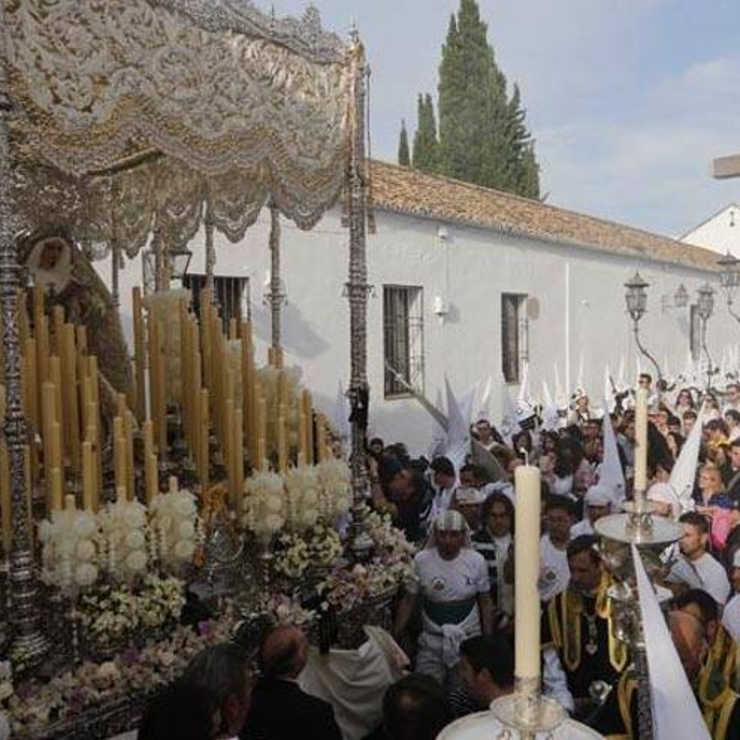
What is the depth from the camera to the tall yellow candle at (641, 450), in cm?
217.0
